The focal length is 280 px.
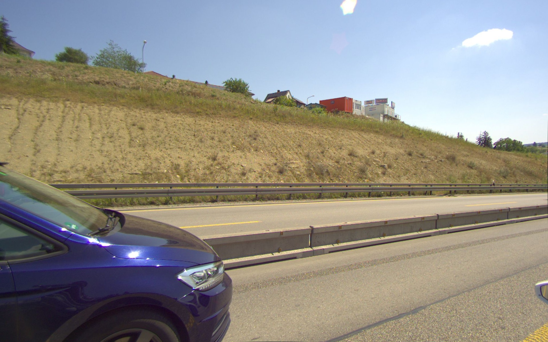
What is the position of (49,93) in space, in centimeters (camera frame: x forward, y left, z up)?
(1855, 1494, 505)

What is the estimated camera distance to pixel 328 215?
942 cm

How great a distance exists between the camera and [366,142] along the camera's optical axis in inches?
1240

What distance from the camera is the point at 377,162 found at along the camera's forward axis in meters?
27.4

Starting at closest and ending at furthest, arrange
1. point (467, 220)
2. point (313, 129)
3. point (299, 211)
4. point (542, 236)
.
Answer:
point (542, 236)
point (467, 220)
point (299, 211)
point (313, 129)

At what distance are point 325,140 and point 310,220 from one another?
2021 cm

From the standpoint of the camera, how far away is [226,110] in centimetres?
2587

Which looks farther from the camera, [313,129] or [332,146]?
[313,129]

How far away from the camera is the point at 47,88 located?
18955 millimetres

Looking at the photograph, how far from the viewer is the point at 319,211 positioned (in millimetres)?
10300

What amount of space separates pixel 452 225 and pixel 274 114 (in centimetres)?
2329

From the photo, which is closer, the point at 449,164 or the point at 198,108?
the point at 198,108

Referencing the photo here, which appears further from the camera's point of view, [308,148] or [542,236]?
[308,148]

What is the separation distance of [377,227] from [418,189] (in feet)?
55.7

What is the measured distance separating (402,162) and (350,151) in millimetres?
6523

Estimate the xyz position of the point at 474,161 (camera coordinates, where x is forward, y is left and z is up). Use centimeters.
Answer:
(3951, -2785, 161)

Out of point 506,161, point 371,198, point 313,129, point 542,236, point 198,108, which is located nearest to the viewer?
point 542,236

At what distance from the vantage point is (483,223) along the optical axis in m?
8.38

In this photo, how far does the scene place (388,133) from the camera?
121ft

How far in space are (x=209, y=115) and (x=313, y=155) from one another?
949cm

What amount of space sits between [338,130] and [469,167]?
1891 centimetres

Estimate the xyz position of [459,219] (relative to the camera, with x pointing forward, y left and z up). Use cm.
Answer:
(789, -516, -126)

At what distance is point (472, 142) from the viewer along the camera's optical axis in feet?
160
